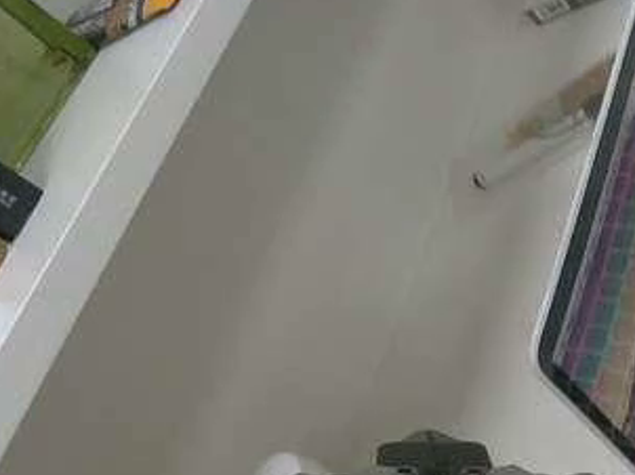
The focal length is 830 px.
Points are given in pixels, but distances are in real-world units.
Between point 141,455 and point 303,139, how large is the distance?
26.8 cm

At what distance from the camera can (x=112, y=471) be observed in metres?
0.532

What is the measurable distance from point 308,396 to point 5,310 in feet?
1.228

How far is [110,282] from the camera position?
0.548 meters

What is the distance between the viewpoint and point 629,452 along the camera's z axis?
1.096 ft

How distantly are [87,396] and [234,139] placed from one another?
0.211 meters

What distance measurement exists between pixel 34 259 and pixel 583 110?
0.487 m

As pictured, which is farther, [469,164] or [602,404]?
[469,164]

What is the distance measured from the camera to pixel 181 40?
1.050ft

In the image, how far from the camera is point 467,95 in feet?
2.598

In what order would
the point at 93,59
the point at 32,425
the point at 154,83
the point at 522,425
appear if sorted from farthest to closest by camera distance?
the point at 522,425
the point at 32,425
the point at 93,59
the point at 154,83

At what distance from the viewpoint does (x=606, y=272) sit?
1.052ft

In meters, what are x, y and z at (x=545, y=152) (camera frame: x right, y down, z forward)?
(0.190, -0.070, 0.676)

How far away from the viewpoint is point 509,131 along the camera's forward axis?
2.363 feet

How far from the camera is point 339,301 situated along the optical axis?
664 millimetres

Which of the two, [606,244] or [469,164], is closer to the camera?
[606,244]

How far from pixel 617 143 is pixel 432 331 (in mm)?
361

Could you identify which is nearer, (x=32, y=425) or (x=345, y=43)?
(x=32, y=425)

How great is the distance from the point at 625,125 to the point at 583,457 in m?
0.246

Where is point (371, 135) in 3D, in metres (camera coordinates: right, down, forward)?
(0.047, -0.086, 0.706)

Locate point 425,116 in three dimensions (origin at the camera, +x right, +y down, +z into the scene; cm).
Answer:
(10.0, -11.0, 75.3)

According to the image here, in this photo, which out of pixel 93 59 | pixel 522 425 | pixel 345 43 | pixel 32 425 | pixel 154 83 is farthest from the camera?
pixel 345 43

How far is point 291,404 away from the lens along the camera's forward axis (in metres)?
0.623
